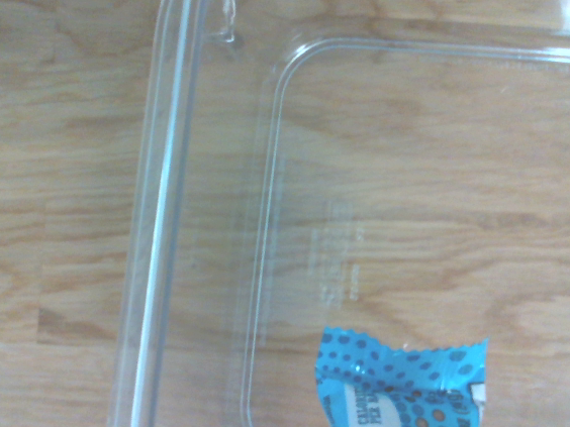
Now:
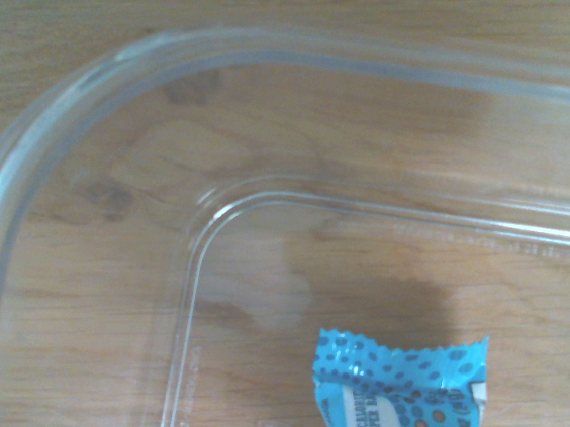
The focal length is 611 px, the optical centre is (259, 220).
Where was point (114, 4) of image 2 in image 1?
out of view
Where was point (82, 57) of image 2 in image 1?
out of view
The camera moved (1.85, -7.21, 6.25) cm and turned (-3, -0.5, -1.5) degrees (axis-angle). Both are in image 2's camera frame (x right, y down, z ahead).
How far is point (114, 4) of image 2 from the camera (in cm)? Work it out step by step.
Same point in image 1: out of view, so can't triangulate
Depth ≈ 16.9 cm
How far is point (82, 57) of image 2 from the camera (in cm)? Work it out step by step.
Same point in image 1: out of view, so can't triangulate
Depth ≈ 16.9 cm
